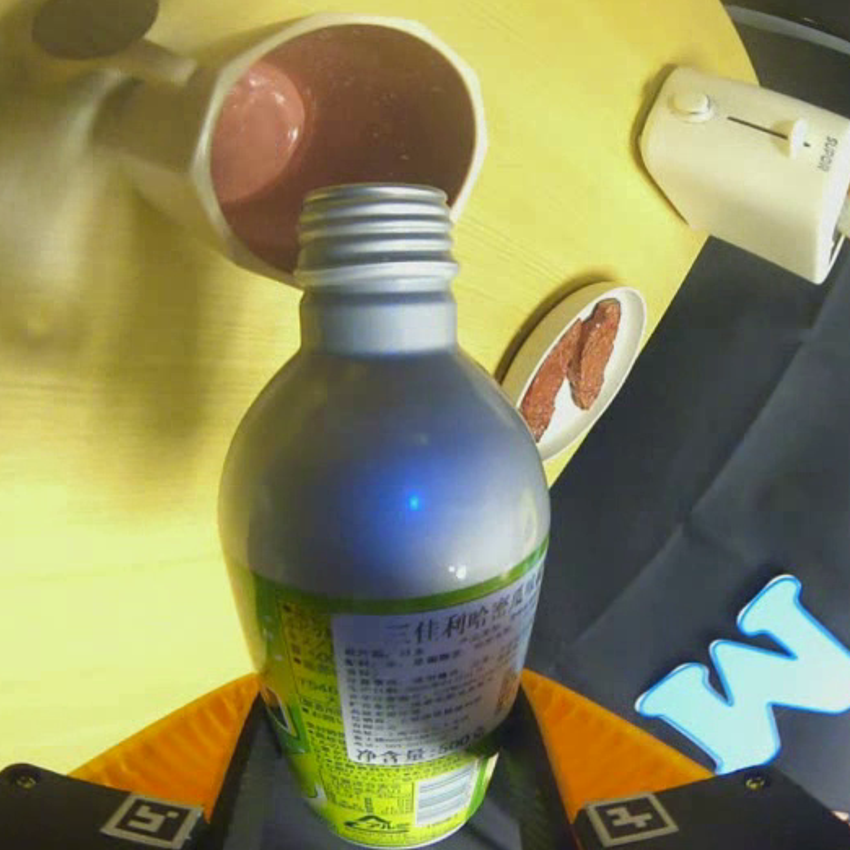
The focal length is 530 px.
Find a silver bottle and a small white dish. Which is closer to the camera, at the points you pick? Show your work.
Silver bottle: pixel (383, 481), depth: about 7.7 cm
Small white dish: pixel (570, 424), depth: about 52.9 cm
Depths: 7.7 < 52.9
Closer: silver bottle
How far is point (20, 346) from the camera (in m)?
0.18
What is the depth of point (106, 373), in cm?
21.8
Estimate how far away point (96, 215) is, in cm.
16.9
